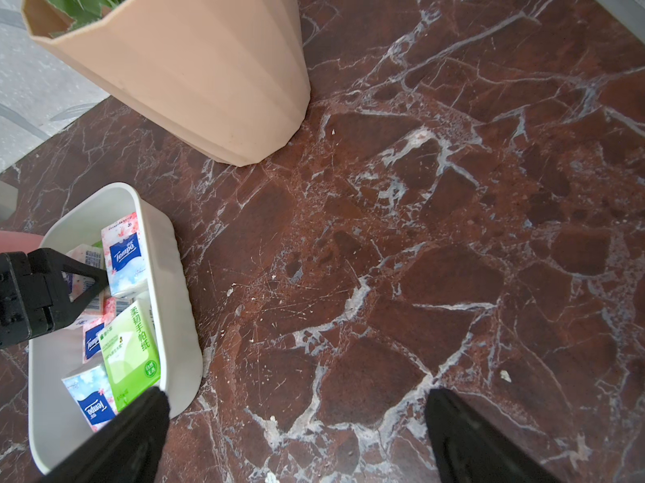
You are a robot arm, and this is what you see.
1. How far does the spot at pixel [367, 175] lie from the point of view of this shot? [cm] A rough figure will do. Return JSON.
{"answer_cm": 28}
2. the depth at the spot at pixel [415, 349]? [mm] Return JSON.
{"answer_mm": 227}
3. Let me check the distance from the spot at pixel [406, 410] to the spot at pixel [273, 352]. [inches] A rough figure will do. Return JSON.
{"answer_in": 5}
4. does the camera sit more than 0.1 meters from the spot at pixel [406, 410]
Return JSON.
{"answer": true}
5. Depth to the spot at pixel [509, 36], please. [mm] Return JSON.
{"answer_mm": 278}
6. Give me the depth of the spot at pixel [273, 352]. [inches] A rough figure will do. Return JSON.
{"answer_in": 10}
